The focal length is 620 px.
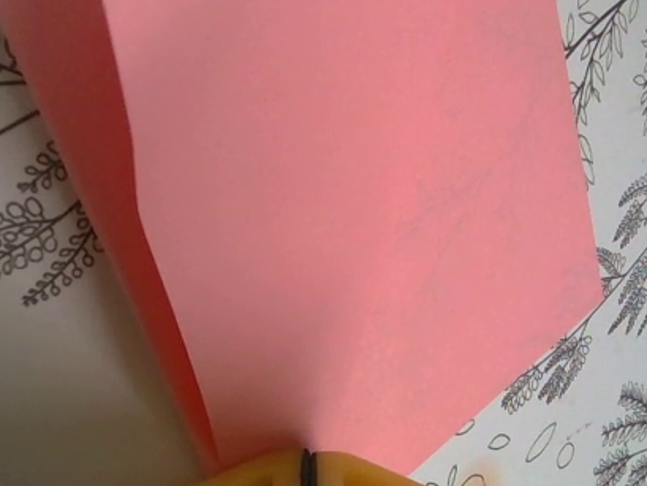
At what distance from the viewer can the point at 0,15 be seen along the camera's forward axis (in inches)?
2.47

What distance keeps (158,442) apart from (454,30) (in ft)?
0.25

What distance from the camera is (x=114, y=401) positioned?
7.6cm

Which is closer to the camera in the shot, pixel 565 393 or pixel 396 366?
pixel 396 366

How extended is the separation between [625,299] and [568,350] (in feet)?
0.08

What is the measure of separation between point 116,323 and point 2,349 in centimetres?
1.3

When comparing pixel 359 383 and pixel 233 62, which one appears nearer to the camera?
pixel 233 62

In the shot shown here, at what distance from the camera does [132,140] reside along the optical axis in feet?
0.22

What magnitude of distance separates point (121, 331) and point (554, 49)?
93mm

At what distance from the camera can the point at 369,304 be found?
0.10m

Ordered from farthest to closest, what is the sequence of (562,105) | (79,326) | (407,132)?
(562,105) > (407,132) > (79,326)

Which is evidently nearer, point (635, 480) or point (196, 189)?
point (196, 189)

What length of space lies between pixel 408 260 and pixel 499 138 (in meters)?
0.03

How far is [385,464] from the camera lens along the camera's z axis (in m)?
0.10

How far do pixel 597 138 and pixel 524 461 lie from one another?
7.0cm

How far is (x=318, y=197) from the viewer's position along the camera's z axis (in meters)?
0.09

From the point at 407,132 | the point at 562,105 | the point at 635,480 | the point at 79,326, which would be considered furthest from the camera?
the point at 635,480

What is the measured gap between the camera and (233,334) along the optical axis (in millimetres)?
79

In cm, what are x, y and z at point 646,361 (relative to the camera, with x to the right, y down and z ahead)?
(8.1, 3.0, 15.7)

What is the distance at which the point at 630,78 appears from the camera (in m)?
0.14

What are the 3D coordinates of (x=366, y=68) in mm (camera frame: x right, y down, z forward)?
(6, -25, 89)

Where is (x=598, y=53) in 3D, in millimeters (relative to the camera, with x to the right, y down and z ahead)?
(56, -39, 129)

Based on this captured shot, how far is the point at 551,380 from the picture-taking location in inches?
5.24
